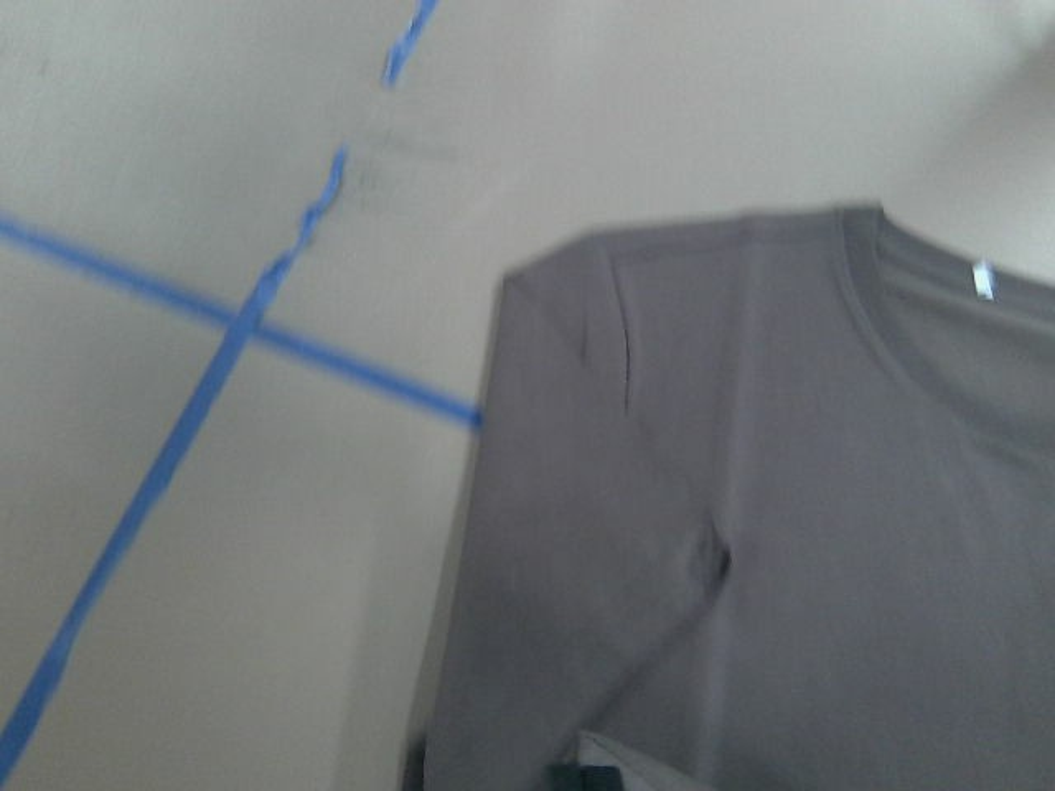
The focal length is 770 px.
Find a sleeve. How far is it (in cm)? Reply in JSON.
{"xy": [590, 552], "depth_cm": 31.3}
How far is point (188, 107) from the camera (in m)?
0.36
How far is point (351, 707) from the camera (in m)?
0.28
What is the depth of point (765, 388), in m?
0.35
